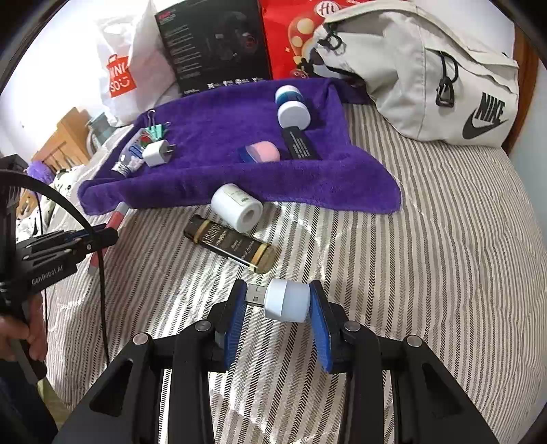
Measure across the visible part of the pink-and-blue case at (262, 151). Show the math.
Physical size: about 3.6 cm
Opposite edges: (239, 153), (278, 150)
Size in pixels = sqrt((278 - 239)^2 + (153 - 150)^2) = 39 px
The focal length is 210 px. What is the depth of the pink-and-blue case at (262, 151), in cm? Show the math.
Distance from the camera = focal length * physical size / size in pixels = 210 * 3.6 / 39 = 19.4 cm
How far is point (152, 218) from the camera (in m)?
0.19
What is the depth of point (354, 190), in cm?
15.1
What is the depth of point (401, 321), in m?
0.12
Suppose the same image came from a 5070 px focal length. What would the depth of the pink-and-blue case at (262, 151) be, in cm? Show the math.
Distance from the camera = focal length * physical size / size in pixels = 5070 * 3.6 / 39 = 468.0 cm
